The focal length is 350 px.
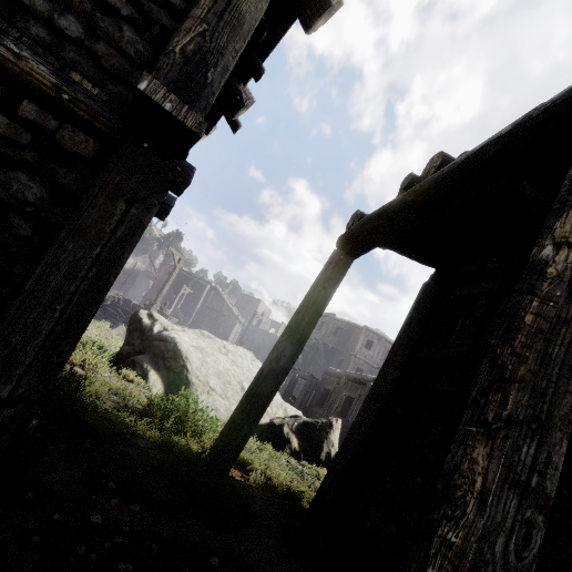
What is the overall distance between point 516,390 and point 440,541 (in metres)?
0.72

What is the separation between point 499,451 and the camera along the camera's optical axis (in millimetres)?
1518

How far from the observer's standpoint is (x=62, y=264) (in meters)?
2.56

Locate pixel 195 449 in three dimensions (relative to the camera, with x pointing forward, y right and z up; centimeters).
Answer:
(586, -149, -268)

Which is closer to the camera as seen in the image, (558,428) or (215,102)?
(558,428)

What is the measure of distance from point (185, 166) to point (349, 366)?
29888 mm

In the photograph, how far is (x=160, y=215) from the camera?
4.00 metres

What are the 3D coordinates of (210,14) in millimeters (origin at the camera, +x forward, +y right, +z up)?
(3126, -676, 2399)

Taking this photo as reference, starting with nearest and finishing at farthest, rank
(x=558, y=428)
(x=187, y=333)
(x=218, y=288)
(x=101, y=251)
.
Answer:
(x=558, y=428), (x=101, y=251), (x=187, y=333), (x=218, y=288)

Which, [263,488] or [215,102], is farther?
[215,102]

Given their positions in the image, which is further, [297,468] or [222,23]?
[297,468]

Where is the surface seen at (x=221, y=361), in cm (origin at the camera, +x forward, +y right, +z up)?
(1152, -211, -245)

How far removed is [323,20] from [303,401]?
1675cm

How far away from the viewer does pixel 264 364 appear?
6038 mm

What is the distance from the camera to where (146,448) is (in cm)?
530

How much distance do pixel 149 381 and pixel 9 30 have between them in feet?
28.3

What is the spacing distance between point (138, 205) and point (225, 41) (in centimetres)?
174

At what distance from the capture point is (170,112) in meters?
2.40

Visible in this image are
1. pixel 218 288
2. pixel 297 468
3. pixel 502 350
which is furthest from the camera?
pixel 218 288

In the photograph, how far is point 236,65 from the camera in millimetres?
5977

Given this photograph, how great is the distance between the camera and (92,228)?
2628mm

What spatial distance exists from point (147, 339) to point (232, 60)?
9092mm

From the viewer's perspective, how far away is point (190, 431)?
627 cm
